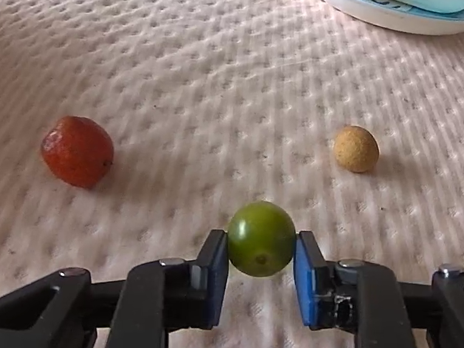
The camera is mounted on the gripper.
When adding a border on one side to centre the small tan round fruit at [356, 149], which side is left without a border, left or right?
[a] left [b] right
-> a
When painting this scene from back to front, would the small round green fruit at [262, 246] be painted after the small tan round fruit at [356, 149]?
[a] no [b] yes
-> b
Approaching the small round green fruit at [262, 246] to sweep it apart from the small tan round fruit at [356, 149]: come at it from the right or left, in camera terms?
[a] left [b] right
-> b
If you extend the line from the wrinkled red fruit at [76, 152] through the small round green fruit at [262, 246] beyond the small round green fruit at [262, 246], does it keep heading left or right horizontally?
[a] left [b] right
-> b
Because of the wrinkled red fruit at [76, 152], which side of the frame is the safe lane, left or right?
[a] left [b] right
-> b
